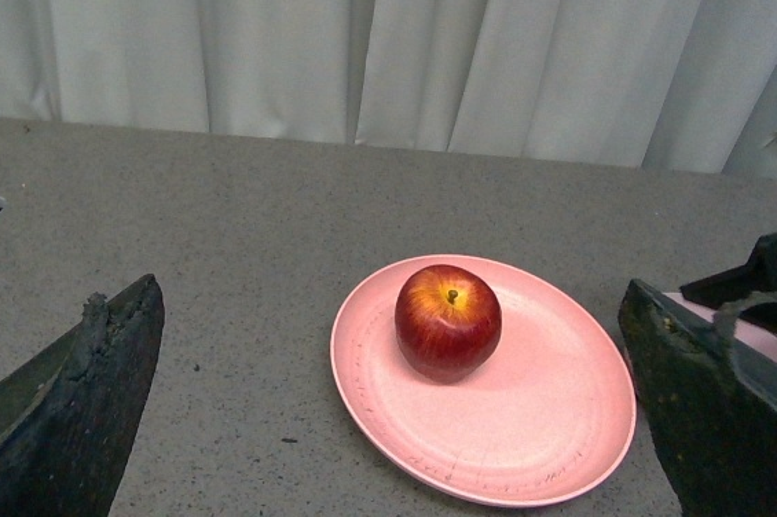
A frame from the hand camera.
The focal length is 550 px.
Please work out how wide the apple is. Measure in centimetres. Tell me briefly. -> My estimate is 8.0 cm.
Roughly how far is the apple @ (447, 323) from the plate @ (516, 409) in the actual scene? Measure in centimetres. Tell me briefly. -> About 9.1 cm, straight-line.
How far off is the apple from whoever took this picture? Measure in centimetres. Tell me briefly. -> That's 38.5 cm.
